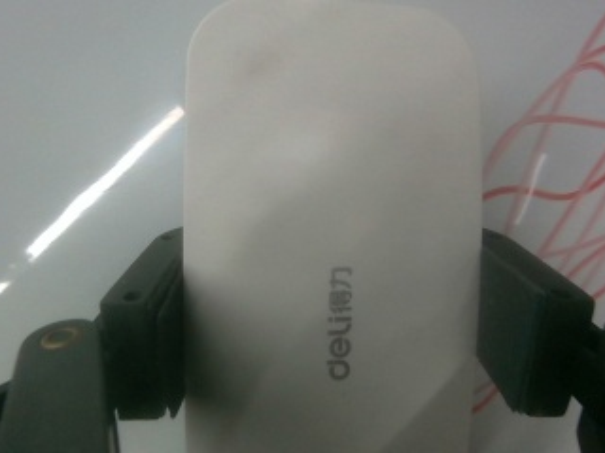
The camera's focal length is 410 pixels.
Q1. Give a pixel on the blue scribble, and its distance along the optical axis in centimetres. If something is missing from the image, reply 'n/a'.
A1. n/a

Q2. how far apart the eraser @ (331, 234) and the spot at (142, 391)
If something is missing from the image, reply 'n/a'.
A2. about 4.3 centimetres

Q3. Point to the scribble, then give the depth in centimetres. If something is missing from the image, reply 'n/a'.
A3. (587, 161), 12.3 centimetres

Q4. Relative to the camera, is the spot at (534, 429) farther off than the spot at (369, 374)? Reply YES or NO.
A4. YES

